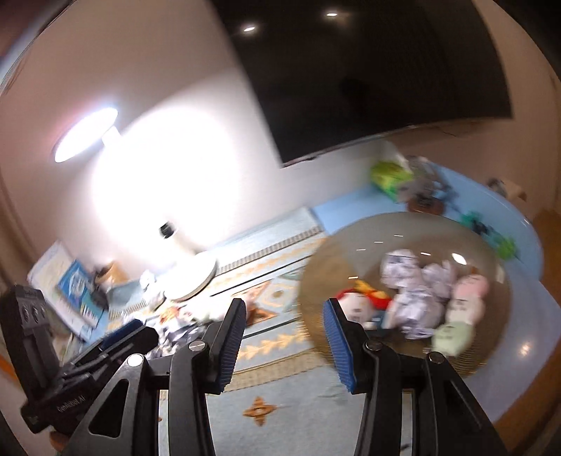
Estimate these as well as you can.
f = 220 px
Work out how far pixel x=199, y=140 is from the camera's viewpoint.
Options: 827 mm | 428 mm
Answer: 428 mm
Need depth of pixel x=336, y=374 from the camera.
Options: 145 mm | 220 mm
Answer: 220 mm
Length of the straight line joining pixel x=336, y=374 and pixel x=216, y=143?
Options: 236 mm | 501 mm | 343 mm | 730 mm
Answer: 501 mm
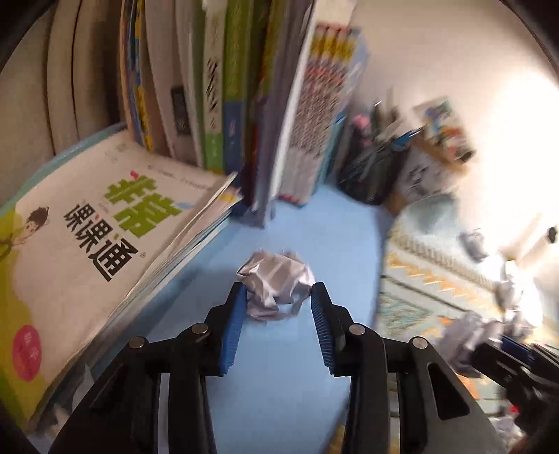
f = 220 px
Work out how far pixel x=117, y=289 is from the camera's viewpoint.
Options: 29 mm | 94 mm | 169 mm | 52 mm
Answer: 94 mm
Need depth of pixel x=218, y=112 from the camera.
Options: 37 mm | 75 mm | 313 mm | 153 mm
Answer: 153 mm
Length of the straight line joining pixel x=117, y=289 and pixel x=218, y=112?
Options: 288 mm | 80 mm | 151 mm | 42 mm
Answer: 151 mm
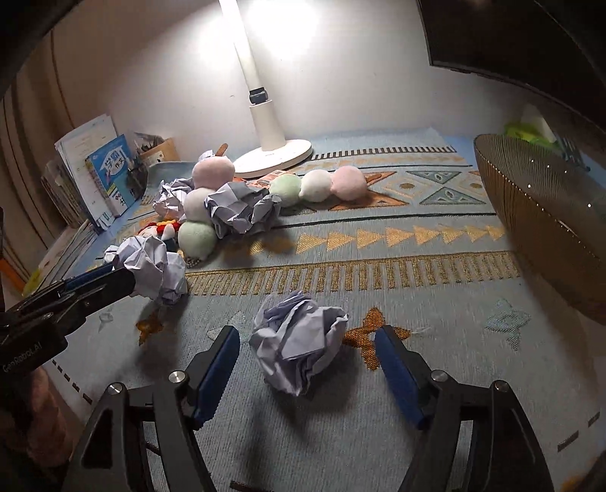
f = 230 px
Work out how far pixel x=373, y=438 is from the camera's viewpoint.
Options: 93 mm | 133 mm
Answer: 93 mm
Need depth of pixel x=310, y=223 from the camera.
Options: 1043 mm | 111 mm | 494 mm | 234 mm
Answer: 234 mm
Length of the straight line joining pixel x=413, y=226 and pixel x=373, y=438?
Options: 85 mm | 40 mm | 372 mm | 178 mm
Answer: 178 mm
